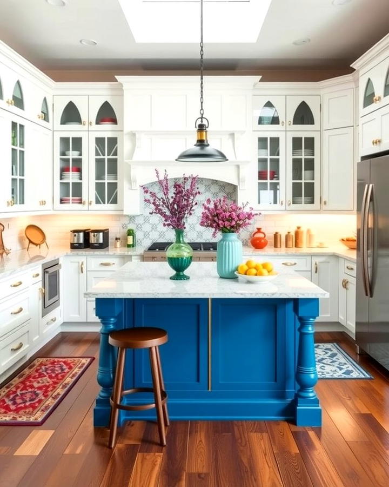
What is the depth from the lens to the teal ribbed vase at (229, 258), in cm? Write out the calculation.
Opposite edges: (229, 232), (229, 279)
Physical span across the line of sight ~ 31.4 cm
Apparent span = 279 - 232 = 47 px
Focal length ~ 500 px
Depth = focal length * physical span / apparent span = 500 * 31.4 / 47 = 334.0 cm
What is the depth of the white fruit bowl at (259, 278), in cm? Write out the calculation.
Opposite edges: (236, 275), (276, 276)
Physical span across the line of sight ~ 25.3 cm
Apparent span = sqrt((276 - 236)**2 + (276 - 275)**2) = 40 px
Depth = focal length * physical span / apparent span = 500 * 25.3 / 40 = 316.2 cm
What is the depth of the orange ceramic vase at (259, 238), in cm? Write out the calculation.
Opposite edges: (259, 227), (259, 249)
Physical span across the line of sight ~ 24.9 cm
Apparent span = 249 - 227 = 22 px
Depth = focal length * physical span / apparent span = 500 * 24.9 / 22 = 565.9 cm
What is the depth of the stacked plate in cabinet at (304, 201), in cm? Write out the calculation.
Opposite edges: (292, 200), (314, 200)
Physical span across the line of sight ~ 25.2 cm
Apparent span = 314 - 292 = 22 px
Depth = focal length * physical span / apparent span = 500 * 25.2 / 22 = 572.7 cm
